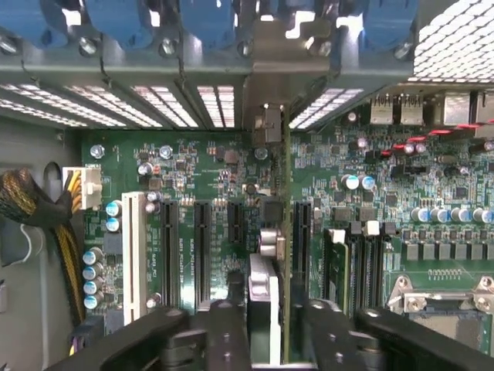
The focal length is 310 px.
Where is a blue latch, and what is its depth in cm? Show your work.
Position in the image: (124, 19)
Opposite edges: (93, 25), (150, 25)
Size in pixels = 150 - 93 = 57 px
Real size ≈ 1.3 cm
Distance from the camera = focal length · real size / size in pixels = 310 · 1.3 / 57 = 7.1 cm
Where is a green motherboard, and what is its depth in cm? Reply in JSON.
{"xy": [193, 169], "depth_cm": 18.9}
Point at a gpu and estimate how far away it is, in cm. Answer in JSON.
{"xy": [285, 232], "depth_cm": 12.1}
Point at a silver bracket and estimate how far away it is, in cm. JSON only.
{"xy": [290, 51], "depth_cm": 7.7}
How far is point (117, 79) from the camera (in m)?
0.086
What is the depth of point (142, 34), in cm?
7.2
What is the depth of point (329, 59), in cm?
7.8
